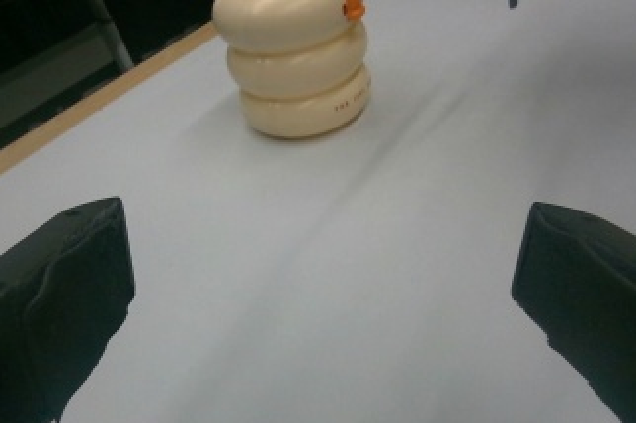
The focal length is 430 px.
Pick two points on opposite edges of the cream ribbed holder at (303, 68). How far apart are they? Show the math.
Actual size ~ 10.0 cm
Edge pixels: (228, 69), (366, 69)
Size in the image = 366 - 228 = 138 px
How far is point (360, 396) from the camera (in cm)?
17.9
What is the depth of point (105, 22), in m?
1.68
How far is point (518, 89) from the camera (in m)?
0.32
